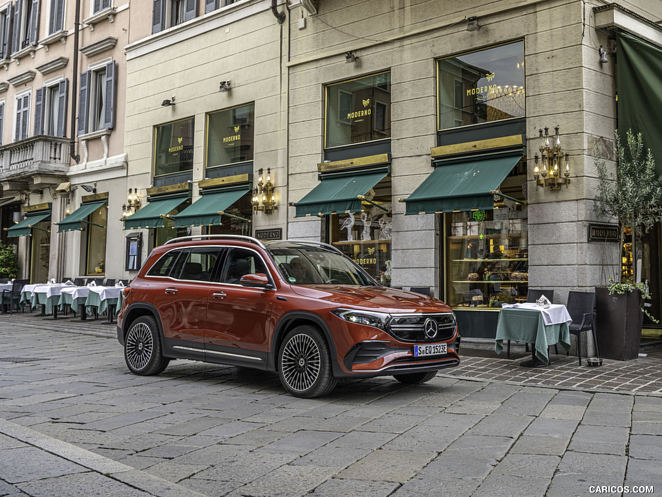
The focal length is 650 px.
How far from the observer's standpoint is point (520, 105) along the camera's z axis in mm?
11984

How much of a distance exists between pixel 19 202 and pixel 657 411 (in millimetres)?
25974

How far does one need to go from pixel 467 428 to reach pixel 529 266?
6412 millimetres

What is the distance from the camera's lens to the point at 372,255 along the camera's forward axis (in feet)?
47.0

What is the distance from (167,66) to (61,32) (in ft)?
21.0

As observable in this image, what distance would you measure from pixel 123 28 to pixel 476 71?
1337 centimetres

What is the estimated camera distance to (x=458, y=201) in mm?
11508

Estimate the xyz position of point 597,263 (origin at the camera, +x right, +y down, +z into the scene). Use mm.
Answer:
(4532, 248, 11023)

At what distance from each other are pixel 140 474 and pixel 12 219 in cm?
2486

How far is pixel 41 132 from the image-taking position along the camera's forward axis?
24219mm

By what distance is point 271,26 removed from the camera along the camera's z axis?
16578 mm

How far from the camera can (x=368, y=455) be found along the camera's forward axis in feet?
15.9

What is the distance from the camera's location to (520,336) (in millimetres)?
9602

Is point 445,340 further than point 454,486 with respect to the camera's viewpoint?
Yes

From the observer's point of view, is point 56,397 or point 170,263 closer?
point 56,397

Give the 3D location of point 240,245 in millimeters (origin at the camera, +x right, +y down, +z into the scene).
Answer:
(-1138, -37, 8164)

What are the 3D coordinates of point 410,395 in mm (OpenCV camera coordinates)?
(899, 1656, 7285)

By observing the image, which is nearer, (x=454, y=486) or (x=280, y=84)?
(x=454, y=486)

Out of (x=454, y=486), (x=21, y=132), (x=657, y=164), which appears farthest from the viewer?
(x=21, y=132)

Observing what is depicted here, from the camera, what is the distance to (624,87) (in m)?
11.3

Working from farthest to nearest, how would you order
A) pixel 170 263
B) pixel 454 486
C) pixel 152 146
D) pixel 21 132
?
pixel 21 132 → pixel 152 146 → pixel 170 263 → pixel 454 486

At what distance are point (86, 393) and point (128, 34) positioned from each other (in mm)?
16462

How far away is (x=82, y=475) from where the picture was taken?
13.8 feet
